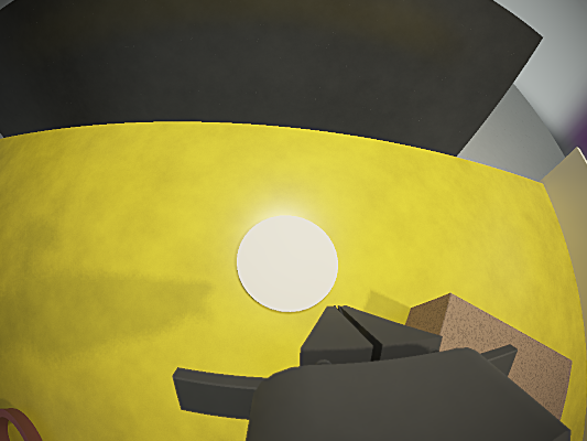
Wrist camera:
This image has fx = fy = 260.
Of the point at (487, 9) and the coaster at pixel (286, 264), the one nearer the lens is the coaster at pixel (286, 264).
Relative to the camera, the point at (105, 273) sits at a depth of 0.23 m.
From where the picture was taken, the point at (322, 215) is about 0.30 m away.
The picture puts the point at (387, 41) at a depth of 0.47 m.
The actual distance between the point at (105, 273) and the coaster at pixel (286, 264) is close to 0.20 m.
From the camera's viewpoint, the closer of the point at (347, 56) and the point at (164, 151) is the point at (164, 151).
